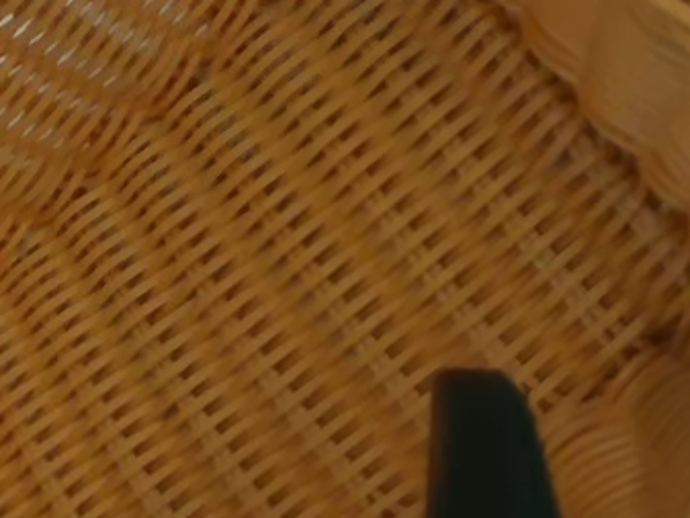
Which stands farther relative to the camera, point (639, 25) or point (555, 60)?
point (555, 60)

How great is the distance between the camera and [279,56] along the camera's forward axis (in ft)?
1.014

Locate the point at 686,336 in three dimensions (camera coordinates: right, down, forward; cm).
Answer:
(7.1, 1.6, 26.9)

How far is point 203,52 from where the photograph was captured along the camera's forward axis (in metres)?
0.314

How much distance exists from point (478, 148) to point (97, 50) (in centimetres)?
9.5

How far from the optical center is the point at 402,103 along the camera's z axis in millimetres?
297

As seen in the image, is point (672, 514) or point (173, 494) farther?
point (173, 494)

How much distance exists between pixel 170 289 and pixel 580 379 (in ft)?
0.345

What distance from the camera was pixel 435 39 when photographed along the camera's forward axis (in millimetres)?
293

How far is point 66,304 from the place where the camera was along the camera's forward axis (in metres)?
0.336

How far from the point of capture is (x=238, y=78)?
0.315 metres

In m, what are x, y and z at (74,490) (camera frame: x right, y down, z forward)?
(-0.071, 0.061, 0.333)

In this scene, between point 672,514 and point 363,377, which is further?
point 363,377

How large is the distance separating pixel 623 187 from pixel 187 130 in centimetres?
11.2

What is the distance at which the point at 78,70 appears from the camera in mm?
302

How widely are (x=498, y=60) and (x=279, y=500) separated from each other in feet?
0.391

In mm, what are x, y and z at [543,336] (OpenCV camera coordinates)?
(44, 17, 286)

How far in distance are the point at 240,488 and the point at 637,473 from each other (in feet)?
0.348

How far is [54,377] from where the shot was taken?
335 millimetres

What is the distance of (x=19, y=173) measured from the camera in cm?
32.3

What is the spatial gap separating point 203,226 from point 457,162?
0.069 metres
